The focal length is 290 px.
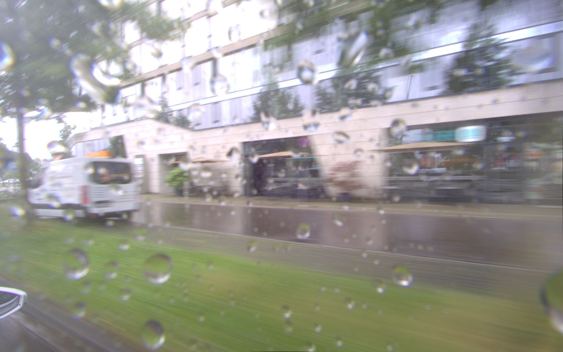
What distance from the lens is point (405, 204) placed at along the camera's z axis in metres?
13.6

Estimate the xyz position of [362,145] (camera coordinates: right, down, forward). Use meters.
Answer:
(4.45, -1.91, 15.79)

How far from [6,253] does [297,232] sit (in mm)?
6353

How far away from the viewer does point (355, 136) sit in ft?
52.5

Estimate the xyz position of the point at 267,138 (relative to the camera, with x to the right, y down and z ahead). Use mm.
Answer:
(-972, -2775, 19140)

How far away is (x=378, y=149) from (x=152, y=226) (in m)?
11.5

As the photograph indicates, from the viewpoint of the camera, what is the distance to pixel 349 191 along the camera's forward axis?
16274mm

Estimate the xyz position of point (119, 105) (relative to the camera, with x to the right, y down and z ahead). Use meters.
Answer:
(-3.87, -1.74, 6.86)

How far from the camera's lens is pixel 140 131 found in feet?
88.1

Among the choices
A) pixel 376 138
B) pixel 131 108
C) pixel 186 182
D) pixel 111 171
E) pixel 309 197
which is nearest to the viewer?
pixel 131 108

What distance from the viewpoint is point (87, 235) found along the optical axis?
6.82 m

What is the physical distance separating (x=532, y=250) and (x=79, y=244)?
9.28 meters

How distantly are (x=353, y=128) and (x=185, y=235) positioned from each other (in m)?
11.1

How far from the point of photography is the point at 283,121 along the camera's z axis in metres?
18.5

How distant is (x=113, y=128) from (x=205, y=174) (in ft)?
46.2

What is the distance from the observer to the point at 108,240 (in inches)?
246

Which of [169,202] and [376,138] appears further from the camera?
[169,202]

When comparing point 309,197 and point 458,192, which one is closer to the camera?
point 458,192

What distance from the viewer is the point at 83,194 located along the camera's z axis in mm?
9426

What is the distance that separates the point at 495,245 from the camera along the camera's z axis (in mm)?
6420

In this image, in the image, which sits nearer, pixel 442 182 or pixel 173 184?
pixel 442 182

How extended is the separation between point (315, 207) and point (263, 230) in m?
5.08

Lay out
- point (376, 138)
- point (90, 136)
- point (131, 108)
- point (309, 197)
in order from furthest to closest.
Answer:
point (90, 136), point (309, 197), point (376, 138), point (131, 108)
